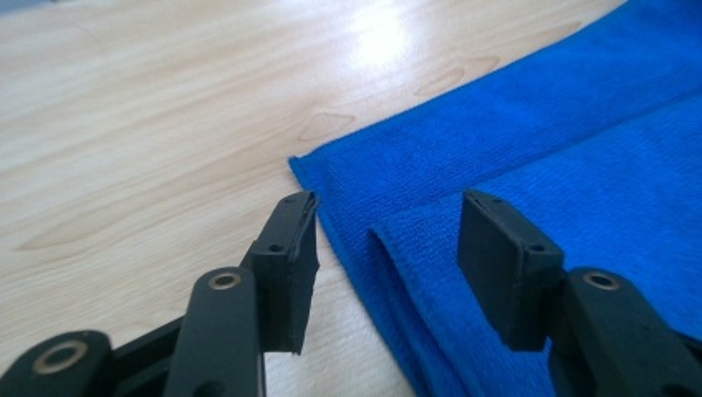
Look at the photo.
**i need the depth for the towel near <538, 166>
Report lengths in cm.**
15.1 centimeters

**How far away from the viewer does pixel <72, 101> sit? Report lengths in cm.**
19.1 centimeters

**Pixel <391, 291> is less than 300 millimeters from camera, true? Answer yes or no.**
Yes

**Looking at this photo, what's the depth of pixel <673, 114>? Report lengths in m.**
0.168 meters

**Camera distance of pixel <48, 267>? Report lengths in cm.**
14.3 centimeters

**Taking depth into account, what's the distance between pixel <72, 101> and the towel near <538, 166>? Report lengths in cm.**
23.5 centimeters

